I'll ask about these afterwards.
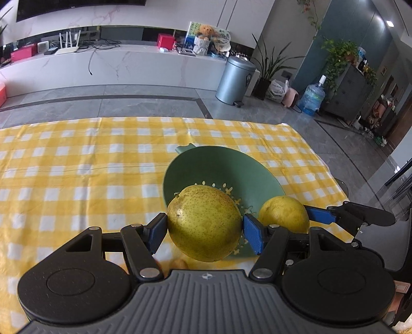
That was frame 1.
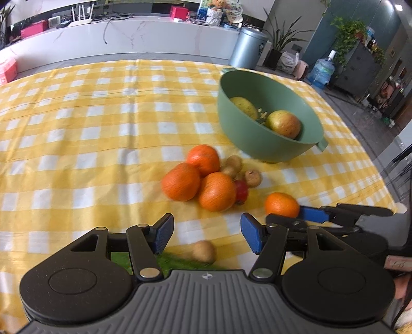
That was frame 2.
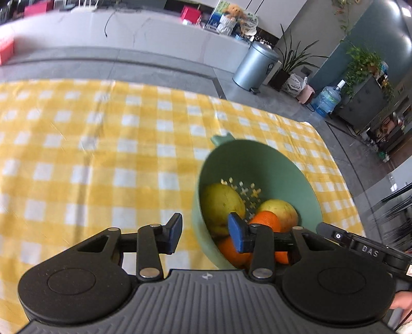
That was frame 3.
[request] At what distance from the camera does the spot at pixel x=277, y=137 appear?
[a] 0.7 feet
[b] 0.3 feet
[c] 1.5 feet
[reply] [c] 1.5 feet
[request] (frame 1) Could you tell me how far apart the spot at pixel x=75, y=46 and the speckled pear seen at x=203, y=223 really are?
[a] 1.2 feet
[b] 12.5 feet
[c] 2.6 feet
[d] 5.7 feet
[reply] [d] 5.7 feet
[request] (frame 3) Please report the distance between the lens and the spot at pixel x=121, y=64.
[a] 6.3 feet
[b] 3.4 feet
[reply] [b] 3.4 feet
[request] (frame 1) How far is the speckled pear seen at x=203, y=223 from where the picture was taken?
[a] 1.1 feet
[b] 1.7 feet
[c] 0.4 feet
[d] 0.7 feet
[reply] [c] 0.4 feet
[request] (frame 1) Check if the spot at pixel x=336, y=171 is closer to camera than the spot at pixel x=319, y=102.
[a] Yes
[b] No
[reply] [a] Yes
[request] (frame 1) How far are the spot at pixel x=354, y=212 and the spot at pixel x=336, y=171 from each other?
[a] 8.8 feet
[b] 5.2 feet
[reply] [b] 5.2 feet
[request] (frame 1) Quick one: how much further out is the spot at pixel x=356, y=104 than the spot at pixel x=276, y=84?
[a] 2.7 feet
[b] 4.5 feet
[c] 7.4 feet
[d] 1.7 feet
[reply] [d] 1.7 feet
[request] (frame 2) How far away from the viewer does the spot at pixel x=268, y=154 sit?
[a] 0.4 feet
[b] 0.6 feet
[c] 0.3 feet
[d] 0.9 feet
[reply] [d] 0.9 feet
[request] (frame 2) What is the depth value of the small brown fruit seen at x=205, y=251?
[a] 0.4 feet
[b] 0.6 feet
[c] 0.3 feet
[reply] [b] 0.6 feet
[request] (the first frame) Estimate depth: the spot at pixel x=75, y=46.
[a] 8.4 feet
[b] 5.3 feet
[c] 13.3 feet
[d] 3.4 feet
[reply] [d] 3.4 feet
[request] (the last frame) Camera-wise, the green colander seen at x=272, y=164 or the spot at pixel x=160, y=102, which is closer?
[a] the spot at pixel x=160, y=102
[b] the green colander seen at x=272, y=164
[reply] [b] the green colander seen at x=272, y=164
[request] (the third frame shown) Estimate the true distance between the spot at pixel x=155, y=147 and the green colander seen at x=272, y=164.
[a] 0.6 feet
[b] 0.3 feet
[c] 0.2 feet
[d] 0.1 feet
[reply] [a] 0.6 feet
